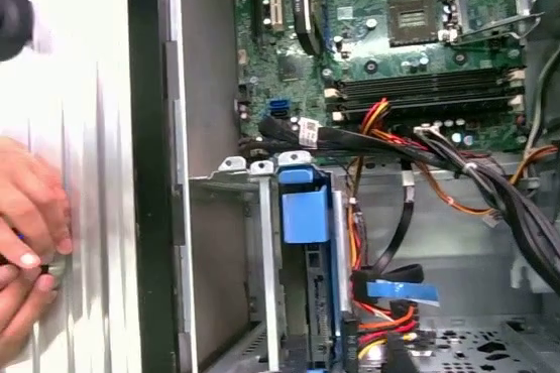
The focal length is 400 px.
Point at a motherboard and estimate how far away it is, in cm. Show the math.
Pixel: (344, 29)
Edge pixels: (237, 49), (522, 49)
Size in pixels = 522 − 237 = 285 px
True size ≈ 24.6 cm
Distance = focal length × true size / size in pixels = 400 × 24.6 / 285 = 34.5 cm
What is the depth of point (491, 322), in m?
0.341
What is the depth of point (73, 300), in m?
0.399
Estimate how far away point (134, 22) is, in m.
0.208
